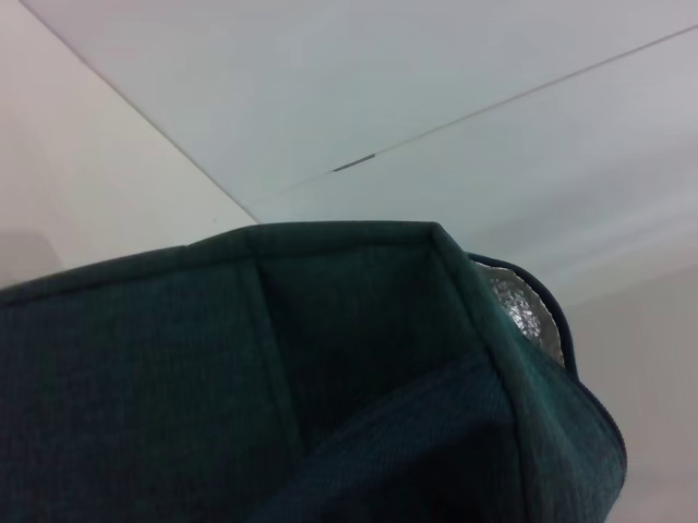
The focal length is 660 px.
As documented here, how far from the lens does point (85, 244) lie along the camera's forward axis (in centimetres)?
35.9

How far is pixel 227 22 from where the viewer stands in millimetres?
444

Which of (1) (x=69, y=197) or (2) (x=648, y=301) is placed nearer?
(1) (x=69, y=197)

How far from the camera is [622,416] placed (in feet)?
4.595

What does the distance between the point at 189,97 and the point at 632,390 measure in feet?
3.990

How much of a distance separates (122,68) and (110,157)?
72mm

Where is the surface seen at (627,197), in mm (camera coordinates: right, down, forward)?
(393, -92, 922)

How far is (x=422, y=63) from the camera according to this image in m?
0.534

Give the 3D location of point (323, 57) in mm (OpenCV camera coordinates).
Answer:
(-14, -155, 498)

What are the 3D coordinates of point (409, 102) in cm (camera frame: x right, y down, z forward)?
(5.9, -14.1, 58.0)

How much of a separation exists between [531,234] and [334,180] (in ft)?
1.342

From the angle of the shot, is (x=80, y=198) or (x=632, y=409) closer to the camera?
(x=80, y=198)

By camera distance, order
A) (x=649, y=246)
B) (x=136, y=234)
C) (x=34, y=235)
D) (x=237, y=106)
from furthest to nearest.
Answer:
1. (x=649, y=246)
2. (x=237, y=106)
3. (x=136, y=234)
4. (x=34, y=235)

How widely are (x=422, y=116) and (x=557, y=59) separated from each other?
4.82 inches

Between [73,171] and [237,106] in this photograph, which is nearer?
[73,171]

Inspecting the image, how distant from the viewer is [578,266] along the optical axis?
1176mm

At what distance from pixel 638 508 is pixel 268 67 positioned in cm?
127.6

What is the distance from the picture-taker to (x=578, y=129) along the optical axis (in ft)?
2.292

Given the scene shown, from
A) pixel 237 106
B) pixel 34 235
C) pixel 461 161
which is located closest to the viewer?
pixel 34 235

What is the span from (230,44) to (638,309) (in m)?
1.214

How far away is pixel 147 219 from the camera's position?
1.489 feet

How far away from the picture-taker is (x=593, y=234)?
3.397ft

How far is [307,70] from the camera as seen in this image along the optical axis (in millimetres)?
507
